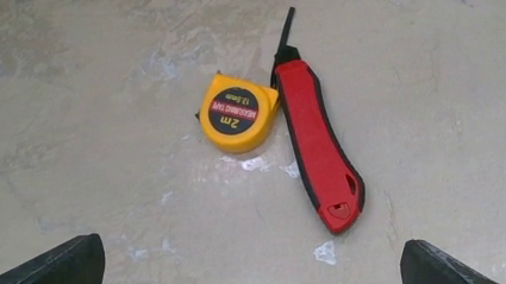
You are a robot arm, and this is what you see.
Input: What is the projected distance from the fingertips to the handle near x=331, y=178 along the approach direction? Measure in cm. Digits only.
Output: 15.8
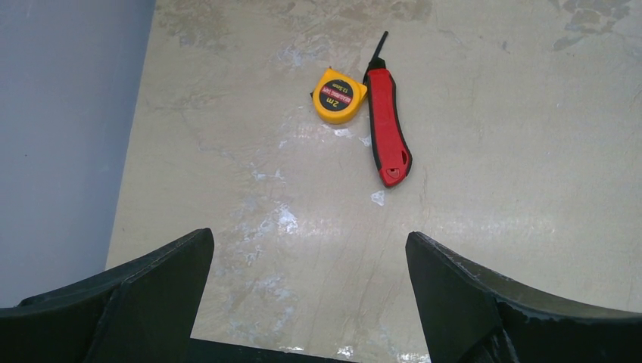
Input: What is the projected distance from the fingertips to the yellow tape measure near x=340, y=92 along the approach direction? Measure in cm. Digits only.
Output: 25.4
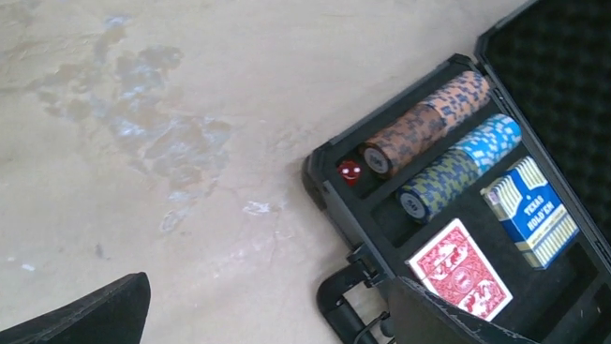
Input: What is the projected distance from the fingertips to the red die near x=350, y=168 along the approach direction? Measure in cm. Digits only.
Output: 18.8
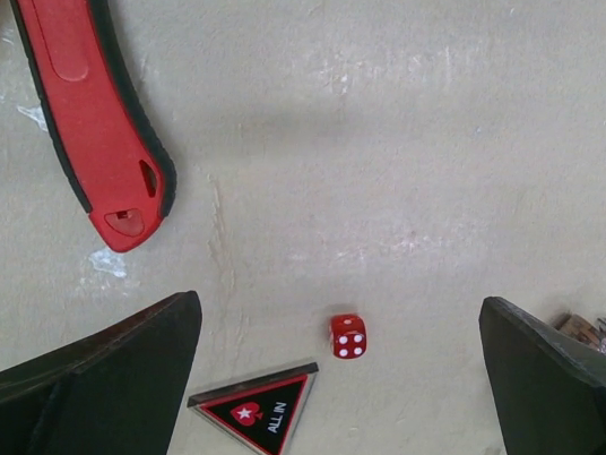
Input: What is the projected distance from the fingertips to the red die near x=348, y=333 along the approach direction? Measure in cm. Digits only.
Output: 4.6
